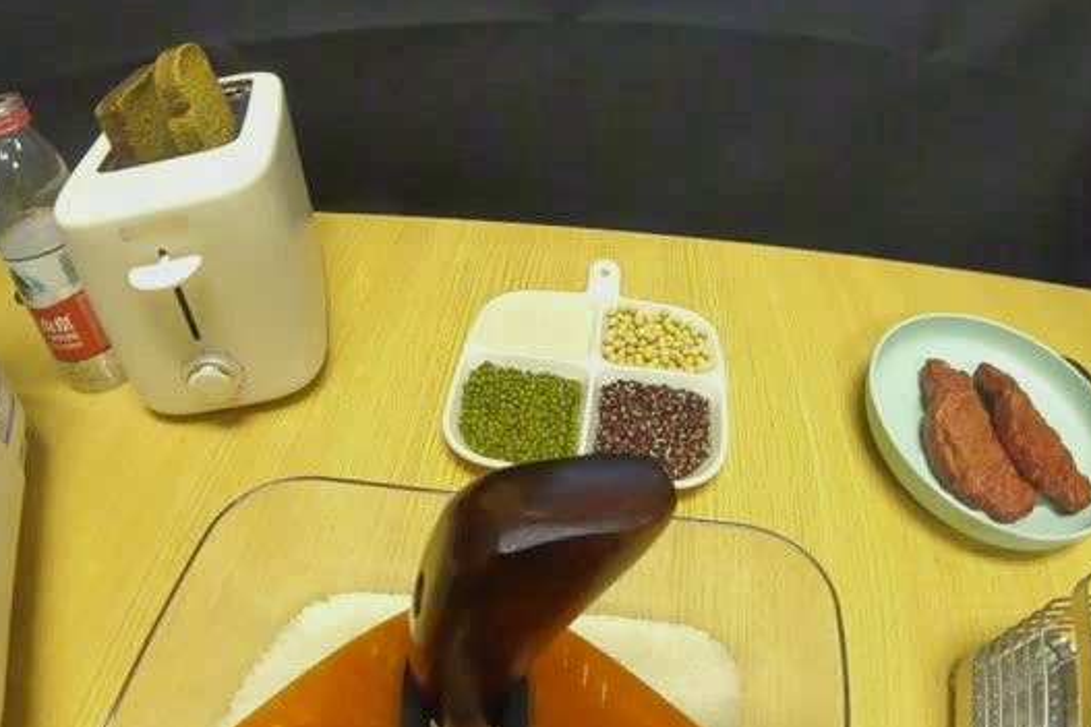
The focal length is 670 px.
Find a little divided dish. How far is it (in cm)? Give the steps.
Location: (541, 330)
Edges: (460, 354), (725, 383)
Span in the image = sqrt((725 - 460)**2 + (383 - 354)**2) = 267 px
Real span ~ 15.7 cm
Distance = focal length * real span / span in the image = 670 * 15.7 / 267 = 39.4 cm
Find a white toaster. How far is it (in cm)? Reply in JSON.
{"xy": [191, 226], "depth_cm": 28.6}
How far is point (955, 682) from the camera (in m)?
0.198
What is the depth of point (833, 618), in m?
0.245
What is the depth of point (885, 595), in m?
0.249
